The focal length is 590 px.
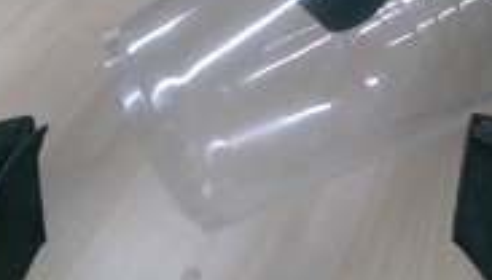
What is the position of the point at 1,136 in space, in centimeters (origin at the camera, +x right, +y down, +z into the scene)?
(-3.8, -0.1, 8.7)

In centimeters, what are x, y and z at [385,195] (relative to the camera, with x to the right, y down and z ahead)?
(5.1, 2.0, 22.2)

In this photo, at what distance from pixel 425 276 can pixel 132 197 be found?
0.346ft

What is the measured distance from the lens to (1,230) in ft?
0.260

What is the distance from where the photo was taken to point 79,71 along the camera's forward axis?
25.3 centimetres

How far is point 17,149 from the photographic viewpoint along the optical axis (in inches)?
3.41

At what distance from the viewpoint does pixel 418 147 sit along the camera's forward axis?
9.25 inches

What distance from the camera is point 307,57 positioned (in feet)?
0.402

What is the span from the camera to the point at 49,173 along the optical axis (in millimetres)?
222

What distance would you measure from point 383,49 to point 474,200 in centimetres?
3.9

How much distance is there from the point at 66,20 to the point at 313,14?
183 mm

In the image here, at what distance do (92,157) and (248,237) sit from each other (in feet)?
0.228

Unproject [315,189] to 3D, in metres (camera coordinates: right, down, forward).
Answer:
(0.025, 0.018, 0.222)

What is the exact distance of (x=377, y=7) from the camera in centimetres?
12.3

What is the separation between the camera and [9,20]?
272 millimetres

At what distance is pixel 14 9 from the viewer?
276mm

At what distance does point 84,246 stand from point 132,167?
3.6 cm
